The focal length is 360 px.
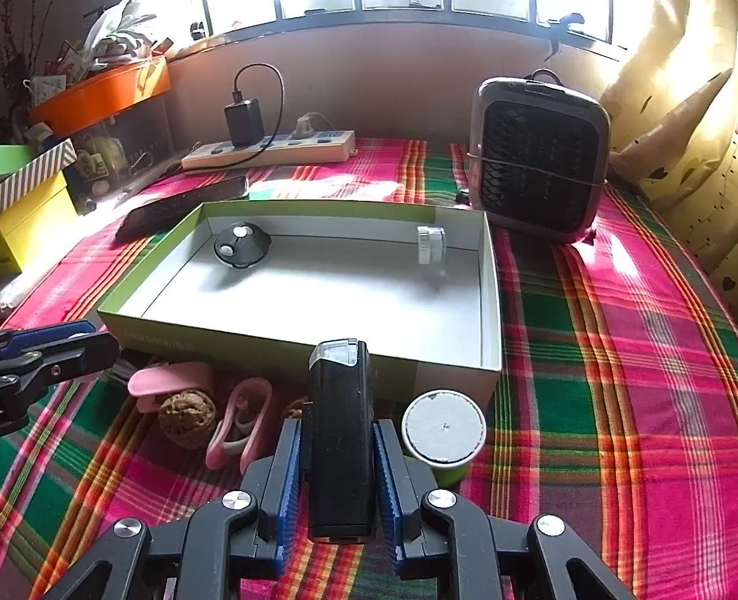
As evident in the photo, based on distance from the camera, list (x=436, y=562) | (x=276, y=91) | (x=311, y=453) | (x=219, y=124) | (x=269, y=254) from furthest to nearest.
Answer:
(x=219, y=124) > (x=276, y=91) > (x=269, y=254) > (x=311, y=453) > (x=436, y=562)

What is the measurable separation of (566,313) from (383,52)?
0.489m

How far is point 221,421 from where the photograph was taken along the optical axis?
6.06 inches

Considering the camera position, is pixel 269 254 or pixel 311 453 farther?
pixel 269 254

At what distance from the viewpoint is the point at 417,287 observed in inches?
9.57

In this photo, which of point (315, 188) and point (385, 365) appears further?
point (315, 188)

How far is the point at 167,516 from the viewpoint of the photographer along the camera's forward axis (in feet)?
0.420

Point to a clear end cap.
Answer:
(340,352)

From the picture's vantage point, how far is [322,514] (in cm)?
8.6

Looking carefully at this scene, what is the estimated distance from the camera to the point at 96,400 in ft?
0.584

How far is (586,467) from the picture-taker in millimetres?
143

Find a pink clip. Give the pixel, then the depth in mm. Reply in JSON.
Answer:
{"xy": [240, 430], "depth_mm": 154}

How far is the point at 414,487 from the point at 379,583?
70mm

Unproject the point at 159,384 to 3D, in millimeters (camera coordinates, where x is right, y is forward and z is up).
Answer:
(-108, 161, -42)

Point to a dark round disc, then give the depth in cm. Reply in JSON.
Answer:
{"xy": [241, 246], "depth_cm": 26.3}

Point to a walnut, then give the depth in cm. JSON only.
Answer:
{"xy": [187, 418], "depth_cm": 14.4}

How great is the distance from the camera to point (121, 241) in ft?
1.094

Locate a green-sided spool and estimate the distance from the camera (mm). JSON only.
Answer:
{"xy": [446, 436], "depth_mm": 130}

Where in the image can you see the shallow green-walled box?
[491,321]

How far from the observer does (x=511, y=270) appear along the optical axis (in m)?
0.261

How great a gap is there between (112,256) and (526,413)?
397 mm

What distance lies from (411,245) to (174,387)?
0.197 m

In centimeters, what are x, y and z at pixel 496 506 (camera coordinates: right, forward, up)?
(5.9, 13.4, -8.9)
